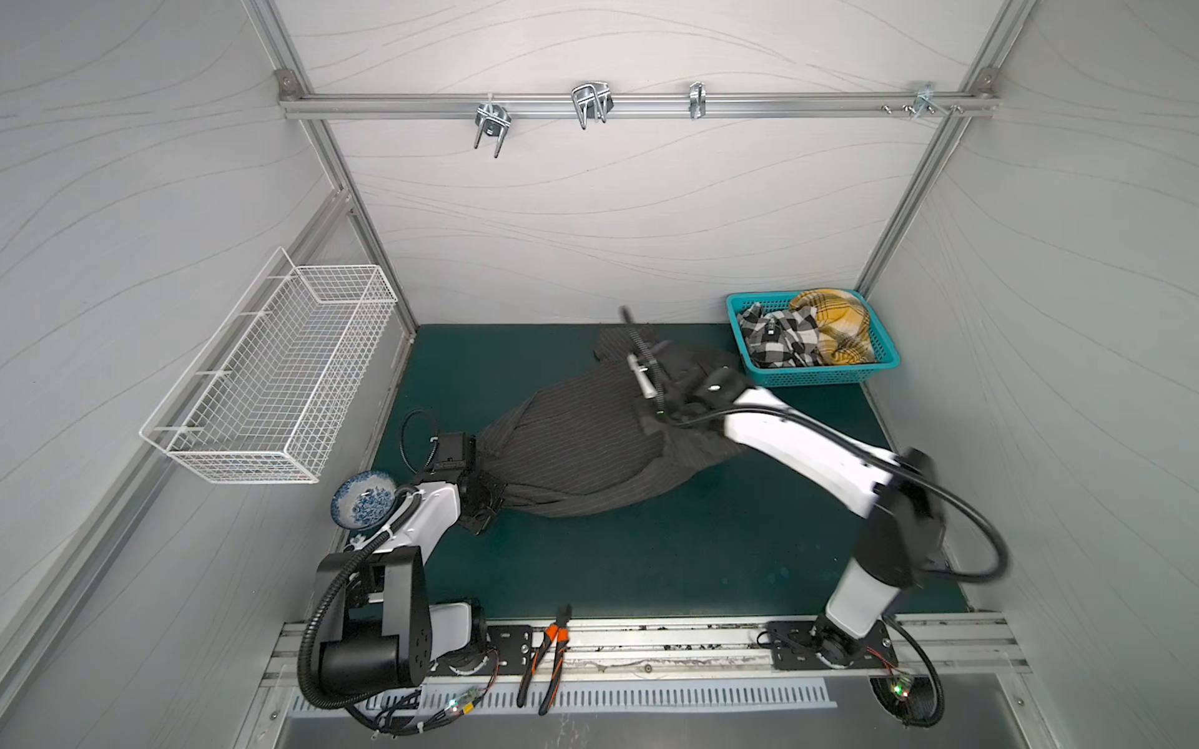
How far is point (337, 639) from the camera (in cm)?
41.6
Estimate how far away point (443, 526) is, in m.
0.592
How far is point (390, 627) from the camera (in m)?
0.420
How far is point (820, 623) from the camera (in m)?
0.673
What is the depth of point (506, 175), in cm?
95.5
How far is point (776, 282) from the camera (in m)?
1.199
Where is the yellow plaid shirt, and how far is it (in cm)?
(847, 338), 108.8 cm
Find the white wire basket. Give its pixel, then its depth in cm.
(280, 377), 71.8 cm
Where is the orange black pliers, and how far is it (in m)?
(558, 635), 0.759 m
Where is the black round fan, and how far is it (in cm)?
(911, 700), 73.6 cm
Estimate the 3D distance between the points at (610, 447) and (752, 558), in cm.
35.1
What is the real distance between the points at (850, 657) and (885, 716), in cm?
14.2
